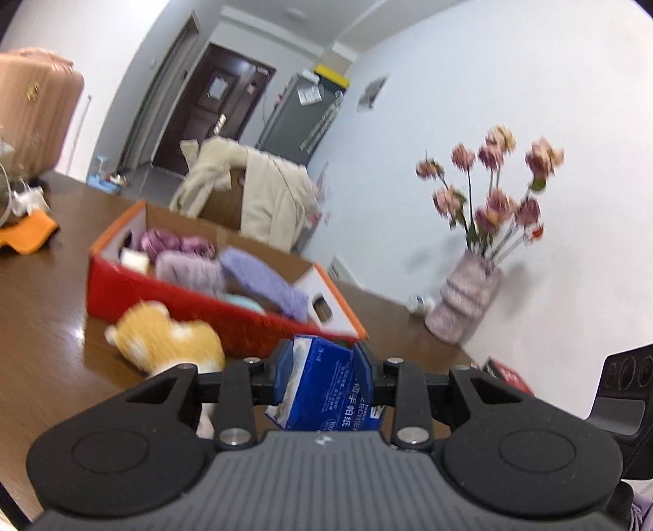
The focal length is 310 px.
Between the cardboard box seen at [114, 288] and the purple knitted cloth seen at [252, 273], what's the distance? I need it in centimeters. 18.3 centimeters
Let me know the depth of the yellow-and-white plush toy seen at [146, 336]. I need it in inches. 8.7 inches
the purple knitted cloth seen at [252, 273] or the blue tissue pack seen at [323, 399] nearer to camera The blue tissue pack
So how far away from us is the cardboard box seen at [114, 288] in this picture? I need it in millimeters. 241 millimeters
